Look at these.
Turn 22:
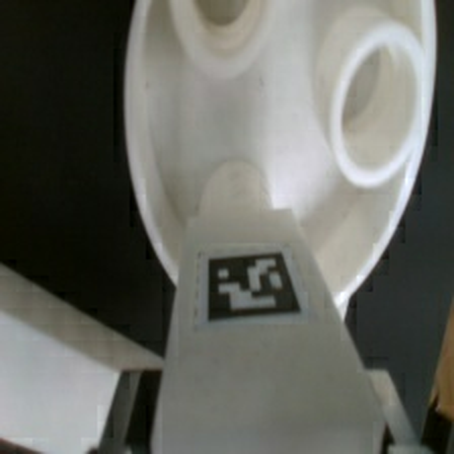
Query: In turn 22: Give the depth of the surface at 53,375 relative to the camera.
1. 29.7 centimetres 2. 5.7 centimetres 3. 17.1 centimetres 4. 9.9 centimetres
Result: 4
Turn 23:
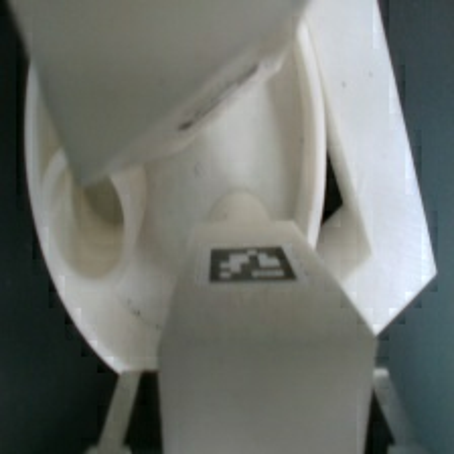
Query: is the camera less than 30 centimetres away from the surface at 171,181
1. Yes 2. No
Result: 1
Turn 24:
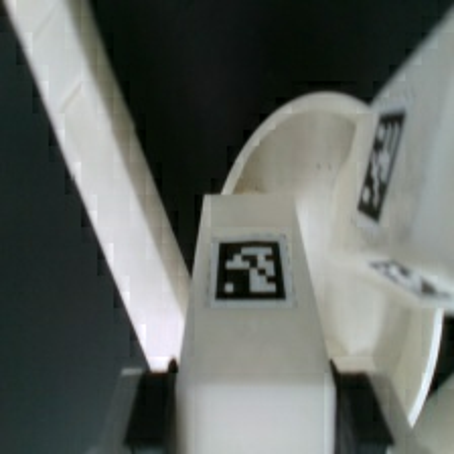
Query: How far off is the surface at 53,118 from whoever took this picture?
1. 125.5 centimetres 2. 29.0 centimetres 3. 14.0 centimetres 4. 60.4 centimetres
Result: 3
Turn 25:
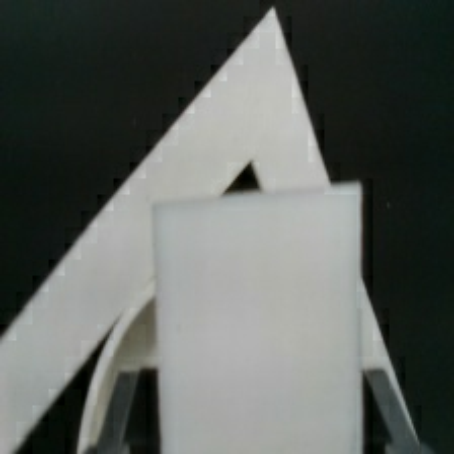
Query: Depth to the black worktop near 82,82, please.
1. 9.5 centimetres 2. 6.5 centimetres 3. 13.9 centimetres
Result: 3
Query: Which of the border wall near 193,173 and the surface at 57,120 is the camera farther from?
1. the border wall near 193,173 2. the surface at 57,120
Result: 2
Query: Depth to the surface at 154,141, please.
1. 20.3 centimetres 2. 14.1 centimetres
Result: 2
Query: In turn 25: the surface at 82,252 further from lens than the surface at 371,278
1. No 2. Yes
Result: 1
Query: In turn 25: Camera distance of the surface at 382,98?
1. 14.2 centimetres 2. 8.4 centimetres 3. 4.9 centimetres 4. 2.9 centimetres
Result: 1
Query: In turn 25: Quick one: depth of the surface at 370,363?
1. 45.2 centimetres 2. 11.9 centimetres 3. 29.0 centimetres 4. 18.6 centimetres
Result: 2
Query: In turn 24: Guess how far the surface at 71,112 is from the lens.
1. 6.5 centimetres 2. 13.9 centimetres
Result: 2
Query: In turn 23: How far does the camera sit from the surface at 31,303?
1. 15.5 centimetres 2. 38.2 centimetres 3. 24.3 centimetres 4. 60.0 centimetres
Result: 1
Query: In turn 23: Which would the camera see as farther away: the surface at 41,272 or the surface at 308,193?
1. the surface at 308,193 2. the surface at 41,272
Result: 2
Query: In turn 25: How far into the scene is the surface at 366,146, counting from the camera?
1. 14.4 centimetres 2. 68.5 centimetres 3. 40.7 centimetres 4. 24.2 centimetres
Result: 1
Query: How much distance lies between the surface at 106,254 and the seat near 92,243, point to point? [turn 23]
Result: 0.7 centimetres.
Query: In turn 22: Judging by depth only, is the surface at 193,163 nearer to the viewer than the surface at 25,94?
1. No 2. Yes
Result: 1
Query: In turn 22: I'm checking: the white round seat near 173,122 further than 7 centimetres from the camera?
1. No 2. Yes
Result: 2
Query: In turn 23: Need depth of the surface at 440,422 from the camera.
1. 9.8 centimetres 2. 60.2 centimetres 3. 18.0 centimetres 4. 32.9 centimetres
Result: 3
